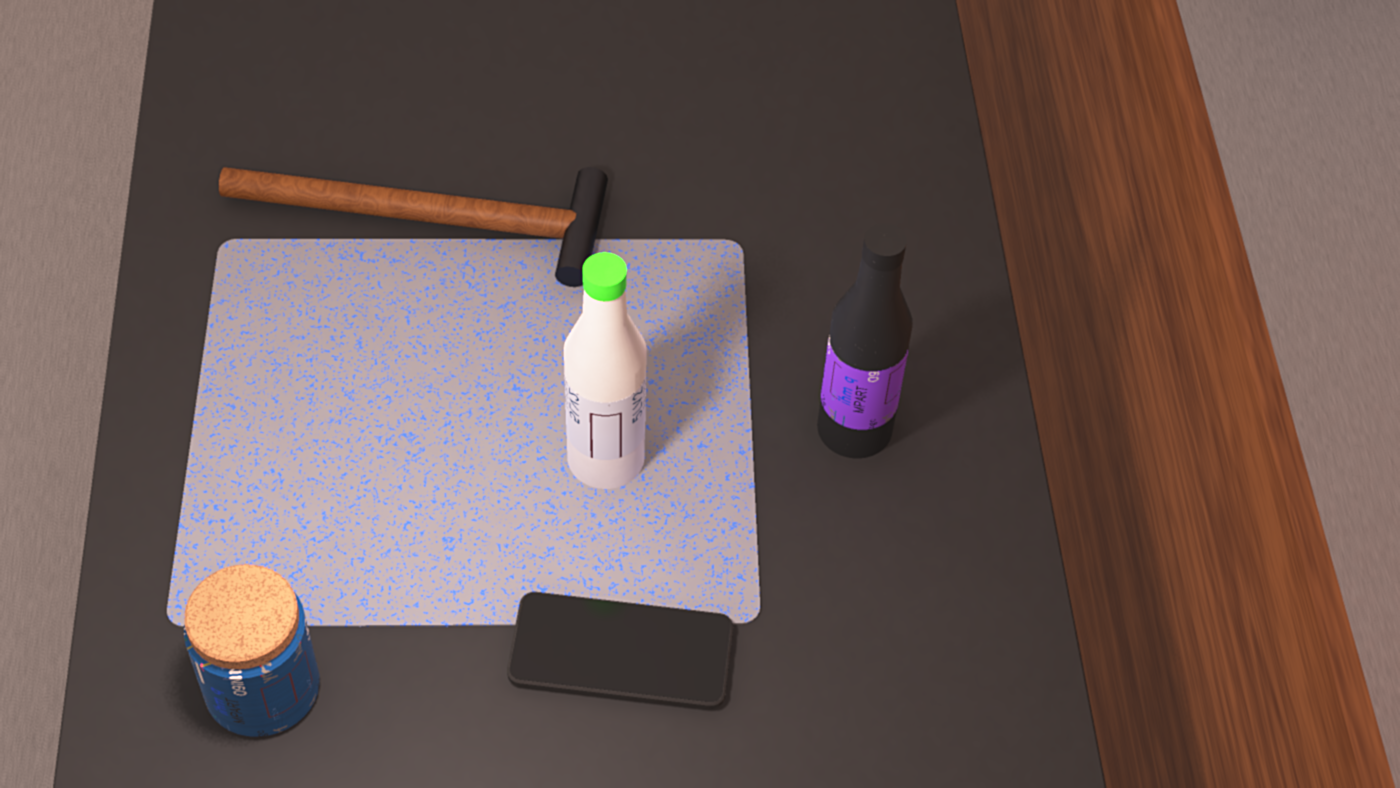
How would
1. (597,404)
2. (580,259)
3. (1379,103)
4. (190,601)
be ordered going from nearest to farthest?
(190,601) → (597,404) → (580,259) → (1379,103)

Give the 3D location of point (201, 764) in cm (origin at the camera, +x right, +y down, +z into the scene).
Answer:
(-35.0, 26.0, 146.7)

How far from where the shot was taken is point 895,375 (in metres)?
1.561

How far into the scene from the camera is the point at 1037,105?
2.108 m

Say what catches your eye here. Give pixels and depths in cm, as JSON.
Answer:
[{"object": "bottle", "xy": [605, 381], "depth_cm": 149.8}]

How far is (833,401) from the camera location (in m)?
1.593

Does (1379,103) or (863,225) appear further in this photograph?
(1379,103)

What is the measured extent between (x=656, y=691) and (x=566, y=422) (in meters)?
0.220

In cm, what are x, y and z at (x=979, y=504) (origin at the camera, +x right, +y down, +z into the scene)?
(21.6, 8.6, 161.6)

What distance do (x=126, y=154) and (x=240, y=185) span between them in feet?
3.611

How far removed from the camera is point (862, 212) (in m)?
1.786

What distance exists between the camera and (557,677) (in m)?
1.505

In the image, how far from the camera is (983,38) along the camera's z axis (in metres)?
2.365

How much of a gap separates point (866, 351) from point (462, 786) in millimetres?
425

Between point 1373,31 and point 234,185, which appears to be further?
point 1373,31

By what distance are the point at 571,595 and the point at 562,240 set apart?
0.332 meters

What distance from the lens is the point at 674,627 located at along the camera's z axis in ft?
5.027

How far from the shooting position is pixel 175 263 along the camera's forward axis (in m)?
1.729
